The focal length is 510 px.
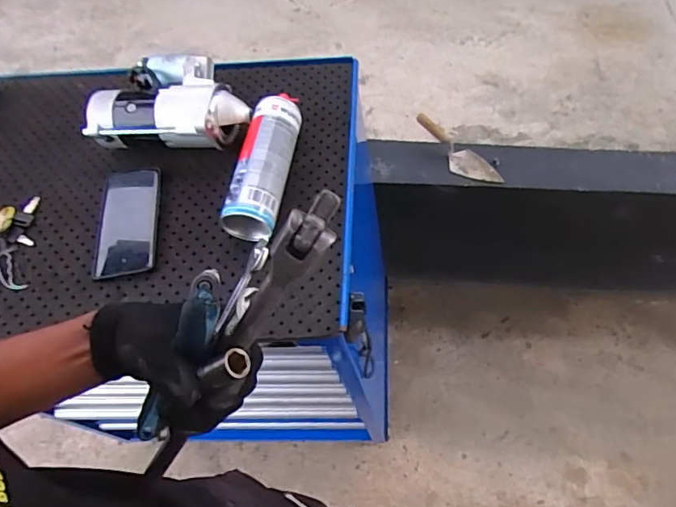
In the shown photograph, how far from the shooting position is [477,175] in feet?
4.009

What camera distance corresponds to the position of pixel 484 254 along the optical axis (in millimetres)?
1489

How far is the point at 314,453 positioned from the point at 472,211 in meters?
0.797

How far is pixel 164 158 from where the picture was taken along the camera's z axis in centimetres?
77.3

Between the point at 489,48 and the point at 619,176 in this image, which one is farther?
the point at 489,48

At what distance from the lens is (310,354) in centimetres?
68.6

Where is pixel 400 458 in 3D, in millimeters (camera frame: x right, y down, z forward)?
(174, 562, 1424)

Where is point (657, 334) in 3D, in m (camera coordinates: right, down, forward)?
(0.955, 0.244, 1.474)

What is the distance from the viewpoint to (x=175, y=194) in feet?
2.383

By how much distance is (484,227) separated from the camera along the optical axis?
135.4cm

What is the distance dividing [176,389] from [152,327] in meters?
0.062

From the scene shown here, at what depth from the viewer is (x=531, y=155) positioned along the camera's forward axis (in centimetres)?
120.1

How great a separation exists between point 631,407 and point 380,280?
799mm

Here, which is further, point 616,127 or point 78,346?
point 616,127

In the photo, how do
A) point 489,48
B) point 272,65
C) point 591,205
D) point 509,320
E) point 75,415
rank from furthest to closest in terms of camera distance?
point 489,48, point 509,320, point 591,205, point 75,415, point 272,65

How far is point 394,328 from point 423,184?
0.546 meters

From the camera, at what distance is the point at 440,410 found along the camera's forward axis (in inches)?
57.83

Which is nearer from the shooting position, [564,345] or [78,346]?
[78,346]

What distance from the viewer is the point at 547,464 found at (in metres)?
1.361

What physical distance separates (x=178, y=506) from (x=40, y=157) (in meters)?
0.560

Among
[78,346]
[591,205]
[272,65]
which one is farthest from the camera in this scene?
[591,205]

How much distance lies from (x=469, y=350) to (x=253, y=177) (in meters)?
1.084

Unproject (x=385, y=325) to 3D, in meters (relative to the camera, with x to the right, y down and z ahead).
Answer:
(0.151, 0.224, 1.601)
